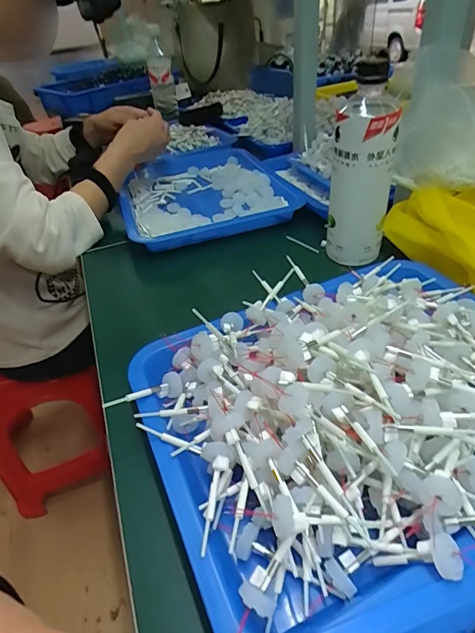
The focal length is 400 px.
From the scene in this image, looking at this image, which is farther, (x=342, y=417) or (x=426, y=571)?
(x=342, y=417)

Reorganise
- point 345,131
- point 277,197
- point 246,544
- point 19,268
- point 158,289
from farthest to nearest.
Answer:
point 19,268 → point 277,197 → point 158,289 → point 345,131 → point 246,544

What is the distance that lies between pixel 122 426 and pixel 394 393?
0.20m

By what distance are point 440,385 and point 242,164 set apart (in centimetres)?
65.0

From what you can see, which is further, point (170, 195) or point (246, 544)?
point (170, 195)

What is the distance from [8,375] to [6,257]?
1.232 feet

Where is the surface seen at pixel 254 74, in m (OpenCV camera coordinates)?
(0.054, -0.767, 1.281)

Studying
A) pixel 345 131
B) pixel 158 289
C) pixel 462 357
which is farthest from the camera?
pixel 158 289

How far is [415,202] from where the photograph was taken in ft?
1.58

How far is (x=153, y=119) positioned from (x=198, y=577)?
69.1cm

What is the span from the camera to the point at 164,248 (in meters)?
0.56

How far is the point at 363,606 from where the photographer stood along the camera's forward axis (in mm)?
209

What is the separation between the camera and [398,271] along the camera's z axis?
40.4 cm

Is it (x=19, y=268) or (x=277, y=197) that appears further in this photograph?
(x=19, y=268)

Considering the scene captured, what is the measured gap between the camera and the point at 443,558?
21.0 centimetres

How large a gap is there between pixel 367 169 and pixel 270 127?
1.587ft

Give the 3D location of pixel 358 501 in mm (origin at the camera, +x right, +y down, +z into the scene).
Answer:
(76, 116, 253)

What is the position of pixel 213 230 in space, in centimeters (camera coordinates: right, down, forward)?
(-3.4, -12.1, 56.9)

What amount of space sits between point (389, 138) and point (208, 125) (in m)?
0.69

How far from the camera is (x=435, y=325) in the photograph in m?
0.33

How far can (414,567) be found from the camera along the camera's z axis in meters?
0.22

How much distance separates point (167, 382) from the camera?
0.34 m

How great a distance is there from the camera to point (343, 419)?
0.863ft
